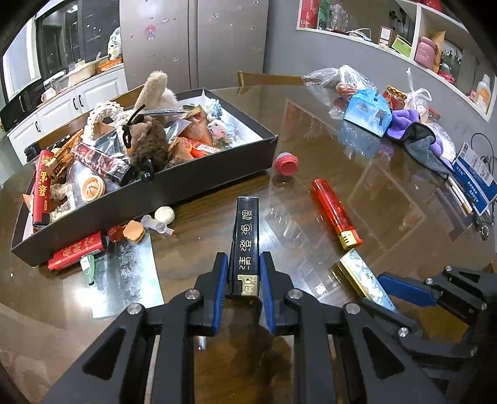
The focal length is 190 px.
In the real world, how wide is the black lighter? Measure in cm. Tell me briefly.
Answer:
About 1.8 cm across.
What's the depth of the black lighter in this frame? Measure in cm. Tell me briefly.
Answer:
The depth is 12.0 cm.
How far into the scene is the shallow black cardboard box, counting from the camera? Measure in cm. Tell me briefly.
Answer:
About 15.8 cm from the camera.
